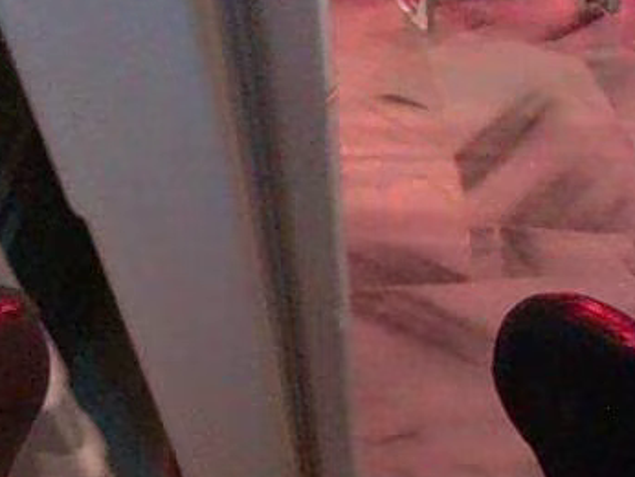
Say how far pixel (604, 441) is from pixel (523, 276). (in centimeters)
108.3

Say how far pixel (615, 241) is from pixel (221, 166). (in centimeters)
97.6

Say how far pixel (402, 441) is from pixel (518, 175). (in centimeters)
57.5

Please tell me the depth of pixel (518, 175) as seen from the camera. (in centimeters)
132.0

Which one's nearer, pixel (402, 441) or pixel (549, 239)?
pixel (402, 441)

